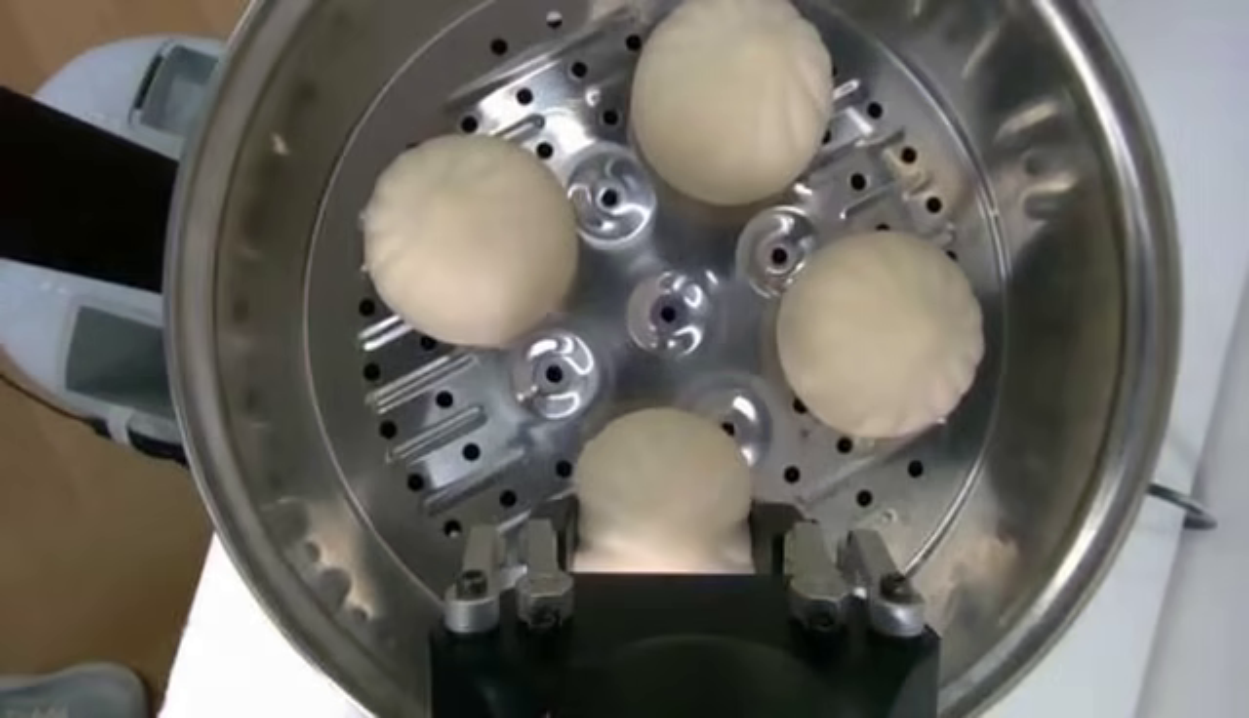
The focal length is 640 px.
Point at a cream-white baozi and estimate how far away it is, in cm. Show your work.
Location: (879, 322)
Endpoints: (777, 335), (982, 335)
Span in the image = 982 - 777 = 205 px
Actual span ≈ 6.9 cm
Distance from the camera = focal length * actual span / span in the image = 640 * 6.9 / 205 = 21.5 cm
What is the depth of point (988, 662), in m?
0.187
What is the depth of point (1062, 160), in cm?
20.8
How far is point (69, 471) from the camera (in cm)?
110.7
